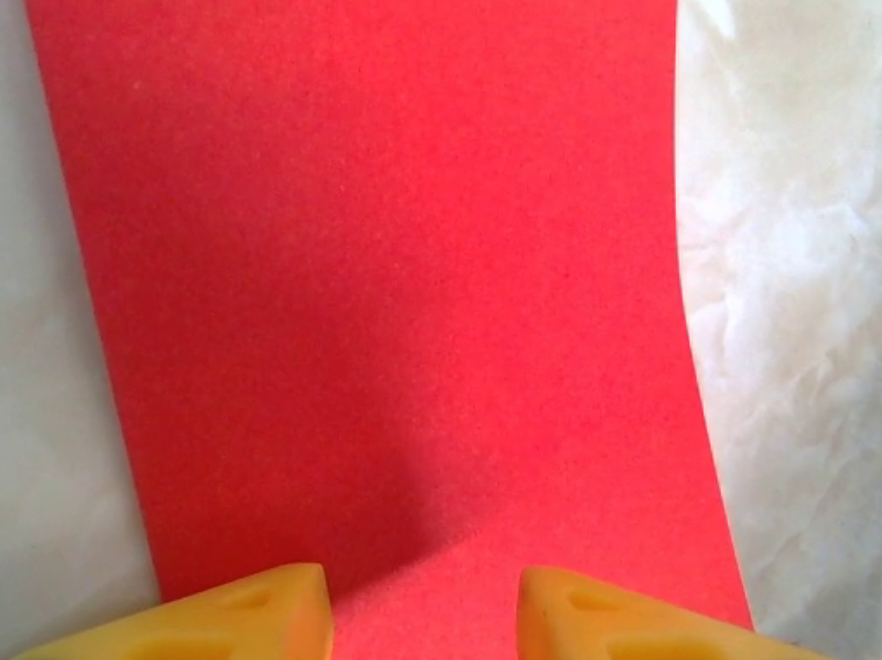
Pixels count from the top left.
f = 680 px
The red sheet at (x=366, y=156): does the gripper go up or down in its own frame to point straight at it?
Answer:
up
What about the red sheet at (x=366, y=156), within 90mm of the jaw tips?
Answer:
yep
